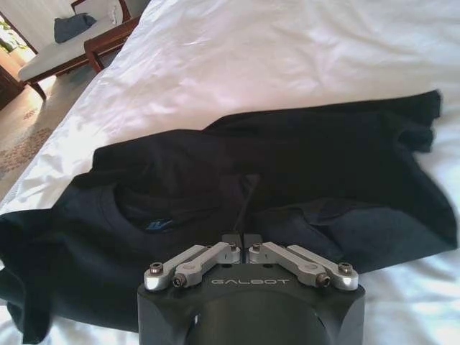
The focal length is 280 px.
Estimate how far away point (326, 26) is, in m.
0.517
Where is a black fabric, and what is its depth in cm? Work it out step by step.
Location: (67, 28)
Opposite edges: (54, 31), (93, 23)
Size in pixels = √((93 - 54)² + (31 - 23)²) = 40 px
Actual size ≈ 44.3 cm
Distance from the camera = focal length · actual size / size in pixels = 280 · 44.3 / 40 = 310.1 cm
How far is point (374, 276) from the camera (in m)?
0.238
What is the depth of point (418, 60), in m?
0.376
